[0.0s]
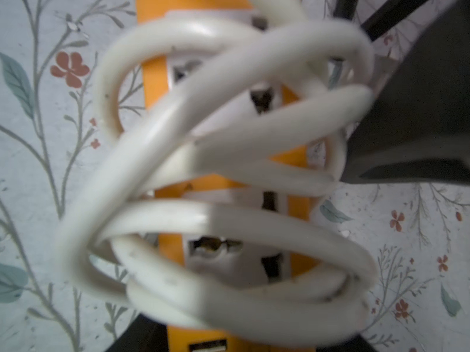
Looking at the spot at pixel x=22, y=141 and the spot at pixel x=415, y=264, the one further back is the spot at pixel x=415, y=264.
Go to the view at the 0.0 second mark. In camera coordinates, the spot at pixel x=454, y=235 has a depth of 15.4 centimeters.
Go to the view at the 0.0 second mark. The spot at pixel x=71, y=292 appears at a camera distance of 9.6 centimeters.
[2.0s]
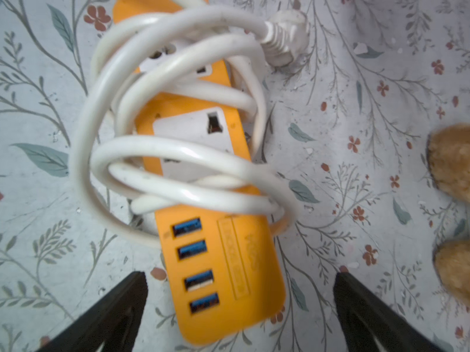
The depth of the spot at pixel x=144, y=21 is 8.5 centimeters.
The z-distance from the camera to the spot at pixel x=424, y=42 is 19.8 centimeters.
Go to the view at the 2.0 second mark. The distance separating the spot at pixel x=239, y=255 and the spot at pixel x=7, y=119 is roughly 15.9 centimeters.
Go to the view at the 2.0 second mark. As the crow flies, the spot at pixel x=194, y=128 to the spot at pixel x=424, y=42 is 26.6 centimeters.
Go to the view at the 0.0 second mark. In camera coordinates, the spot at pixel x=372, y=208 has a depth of 13.7 centimeters.
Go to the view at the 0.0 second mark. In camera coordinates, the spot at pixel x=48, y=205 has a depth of 9.5 centimeters.
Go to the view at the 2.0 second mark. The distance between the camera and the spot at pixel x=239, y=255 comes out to 9.0 centimeters.
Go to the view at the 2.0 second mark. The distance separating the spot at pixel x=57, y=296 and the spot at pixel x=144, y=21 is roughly 15.5 centimeters.
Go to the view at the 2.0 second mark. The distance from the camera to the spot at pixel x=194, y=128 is 9.4 centimeters.
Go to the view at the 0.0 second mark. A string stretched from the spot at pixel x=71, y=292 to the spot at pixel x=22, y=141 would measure 6.9 centimeters.
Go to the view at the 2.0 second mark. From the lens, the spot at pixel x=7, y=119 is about 12.3 centimeters away.
